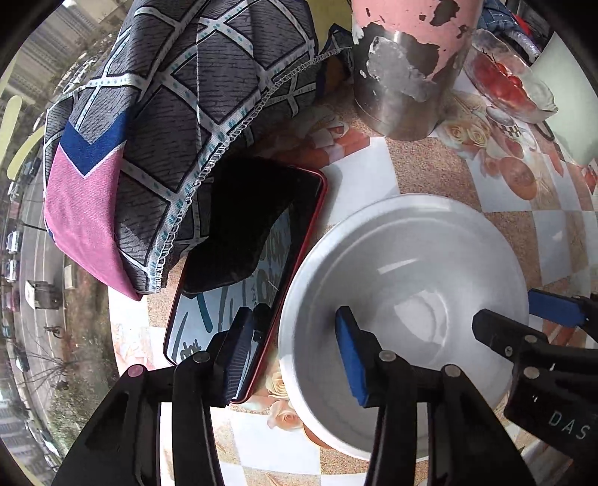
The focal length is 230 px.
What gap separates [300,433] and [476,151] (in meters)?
0.252

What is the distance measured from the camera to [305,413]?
8.4 cm

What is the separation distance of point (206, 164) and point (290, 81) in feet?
0.269

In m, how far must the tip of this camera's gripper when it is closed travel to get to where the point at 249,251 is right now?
0.046

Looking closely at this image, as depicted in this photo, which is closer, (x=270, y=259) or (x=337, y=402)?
(x=337, y=402)

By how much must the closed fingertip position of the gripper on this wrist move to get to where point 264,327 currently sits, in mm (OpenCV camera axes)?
(-17, 8, 1)

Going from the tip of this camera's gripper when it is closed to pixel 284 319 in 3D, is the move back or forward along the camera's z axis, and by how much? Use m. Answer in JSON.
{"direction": "back", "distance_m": 0.036}

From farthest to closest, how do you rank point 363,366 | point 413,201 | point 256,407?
point 256,407 → point 413,201 → point 363,366

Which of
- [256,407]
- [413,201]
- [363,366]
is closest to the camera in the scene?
[363,366]

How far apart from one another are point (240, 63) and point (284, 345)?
0.410 ft

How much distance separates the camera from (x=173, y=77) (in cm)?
6.4

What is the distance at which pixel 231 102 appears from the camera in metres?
0.081

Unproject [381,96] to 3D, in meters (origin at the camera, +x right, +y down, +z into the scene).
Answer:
(0.053, -0.096, 0.108)

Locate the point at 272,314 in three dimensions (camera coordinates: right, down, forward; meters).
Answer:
(-0.012, 0.035, 0.132)

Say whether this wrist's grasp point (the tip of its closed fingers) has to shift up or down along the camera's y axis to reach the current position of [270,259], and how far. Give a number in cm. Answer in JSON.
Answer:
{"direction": "up", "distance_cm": 3.2}

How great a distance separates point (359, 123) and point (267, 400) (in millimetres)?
210

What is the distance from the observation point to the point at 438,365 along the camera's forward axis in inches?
4.53

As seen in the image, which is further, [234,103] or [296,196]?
[296,196]

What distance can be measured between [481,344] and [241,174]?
189 mm

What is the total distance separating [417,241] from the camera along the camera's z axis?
10.8 cm

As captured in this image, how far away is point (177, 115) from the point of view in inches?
2.89

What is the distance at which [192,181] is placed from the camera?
0.091 m

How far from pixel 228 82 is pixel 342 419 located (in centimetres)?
16.1

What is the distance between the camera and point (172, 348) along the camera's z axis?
14.1 cm

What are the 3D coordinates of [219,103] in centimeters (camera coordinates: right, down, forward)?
(-3.2, -6.4, 7.9)

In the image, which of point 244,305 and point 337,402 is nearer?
point 337,402

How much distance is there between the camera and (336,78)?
0.140 metres
